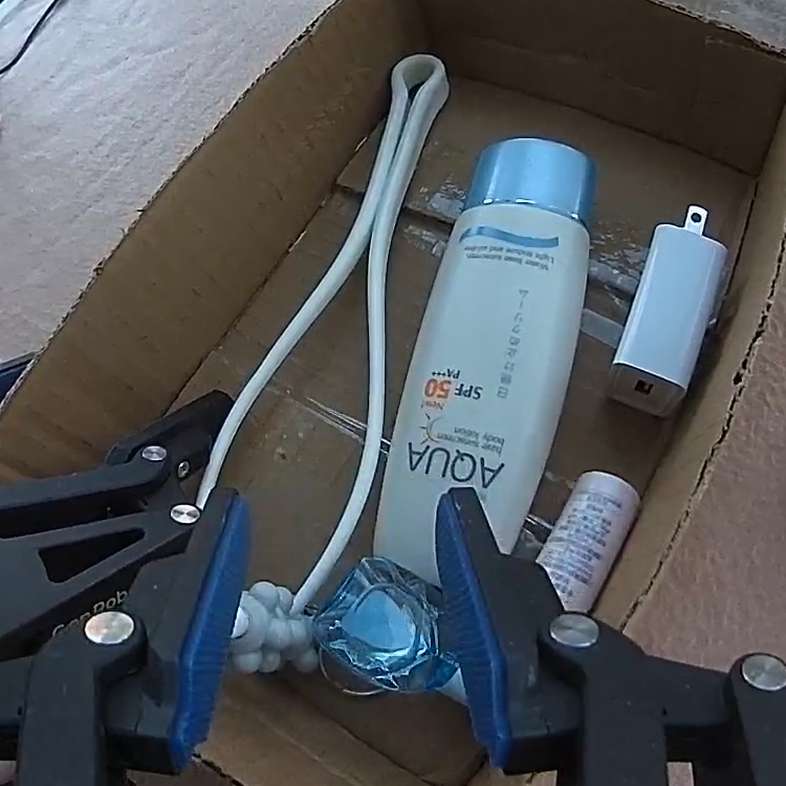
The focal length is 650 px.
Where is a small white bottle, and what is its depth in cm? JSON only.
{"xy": [485, 386], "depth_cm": 17.4}
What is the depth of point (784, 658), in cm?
14.4
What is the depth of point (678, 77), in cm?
20.1
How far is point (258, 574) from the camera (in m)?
0.19
